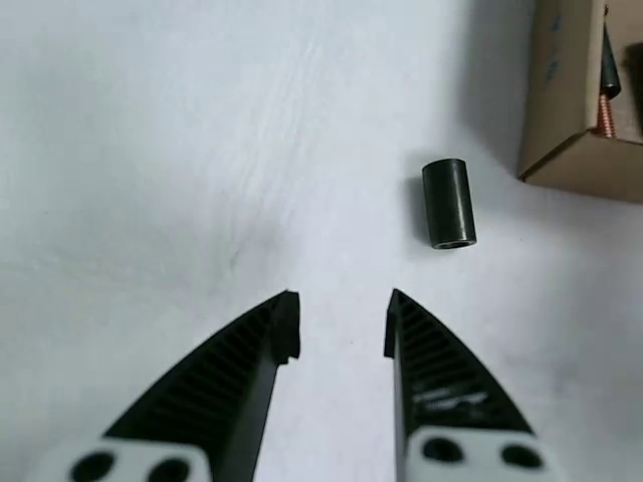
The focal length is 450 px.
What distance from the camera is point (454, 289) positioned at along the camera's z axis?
0.192m

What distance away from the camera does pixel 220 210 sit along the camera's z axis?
0.655 feet

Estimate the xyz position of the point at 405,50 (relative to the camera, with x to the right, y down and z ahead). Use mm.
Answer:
(40, -92, 222)

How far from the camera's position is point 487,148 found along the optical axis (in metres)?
0.209

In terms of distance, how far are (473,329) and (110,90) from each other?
19.7 cm

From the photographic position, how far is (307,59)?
0.220 meters

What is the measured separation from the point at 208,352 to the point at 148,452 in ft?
0.109

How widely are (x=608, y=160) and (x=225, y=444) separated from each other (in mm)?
166

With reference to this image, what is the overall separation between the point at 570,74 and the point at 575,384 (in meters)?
0.122

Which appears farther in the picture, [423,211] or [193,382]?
[423,211]

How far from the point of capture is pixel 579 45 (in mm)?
170

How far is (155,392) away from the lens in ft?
0.299

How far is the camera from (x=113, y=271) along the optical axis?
192 millimetres

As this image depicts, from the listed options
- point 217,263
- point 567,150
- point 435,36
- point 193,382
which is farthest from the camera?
point 435,36

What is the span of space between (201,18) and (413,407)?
213 mm

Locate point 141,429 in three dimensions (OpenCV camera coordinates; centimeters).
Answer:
(-3.3, 3.4, 8.2)

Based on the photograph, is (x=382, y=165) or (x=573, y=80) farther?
(x=382, y=165)

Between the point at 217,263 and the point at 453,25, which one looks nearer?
the point at 217,263

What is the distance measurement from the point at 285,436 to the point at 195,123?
0.466ft

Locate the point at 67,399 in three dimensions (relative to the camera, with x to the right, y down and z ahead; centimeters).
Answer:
(-10.0, 6.3, 17.9)

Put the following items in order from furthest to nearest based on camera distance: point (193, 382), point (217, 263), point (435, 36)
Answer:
point (435, 36), point (217, 263), point (193, 382)

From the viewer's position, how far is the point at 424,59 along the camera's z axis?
221 millimetres

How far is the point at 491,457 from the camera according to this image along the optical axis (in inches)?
2.81
